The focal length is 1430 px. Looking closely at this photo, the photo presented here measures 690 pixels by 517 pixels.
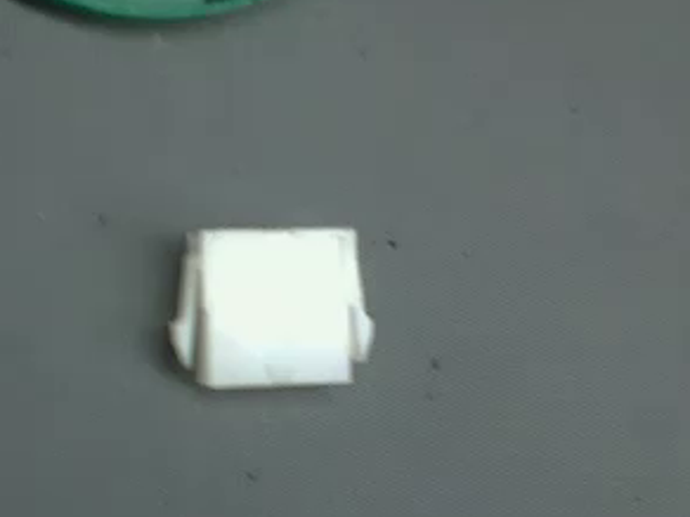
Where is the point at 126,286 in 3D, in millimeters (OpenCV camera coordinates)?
(-34, 4, 221)

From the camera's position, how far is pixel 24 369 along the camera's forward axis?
0.706 ft

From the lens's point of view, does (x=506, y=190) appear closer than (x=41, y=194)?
No

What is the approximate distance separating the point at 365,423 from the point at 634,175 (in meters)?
0.064

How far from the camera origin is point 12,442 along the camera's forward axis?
21.4 centimetres

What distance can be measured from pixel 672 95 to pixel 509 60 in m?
0.031

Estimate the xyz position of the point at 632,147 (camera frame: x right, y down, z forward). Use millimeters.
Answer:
(48, -19, 253)

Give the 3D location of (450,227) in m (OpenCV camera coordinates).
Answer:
(0.017, -0.005, 0.240)

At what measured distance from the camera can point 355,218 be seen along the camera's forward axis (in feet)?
0.771

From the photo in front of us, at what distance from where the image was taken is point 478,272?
242mm

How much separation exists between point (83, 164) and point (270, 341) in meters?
0.040

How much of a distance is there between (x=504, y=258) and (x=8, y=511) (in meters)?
0.091

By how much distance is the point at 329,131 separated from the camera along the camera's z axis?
0.769 feet

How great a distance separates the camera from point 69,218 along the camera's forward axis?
219 millimetres

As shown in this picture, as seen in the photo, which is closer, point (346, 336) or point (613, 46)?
point (346, 336)

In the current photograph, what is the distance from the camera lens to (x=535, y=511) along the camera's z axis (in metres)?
0.243

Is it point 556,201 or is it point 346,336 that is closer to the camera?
point 346,336

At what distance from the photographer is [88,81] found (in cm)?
22.1

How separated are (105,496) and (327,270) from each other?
0.049 meters

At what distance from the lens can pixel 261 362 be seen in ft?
0.708

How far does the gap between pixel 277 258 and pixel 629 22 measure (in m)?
0.079
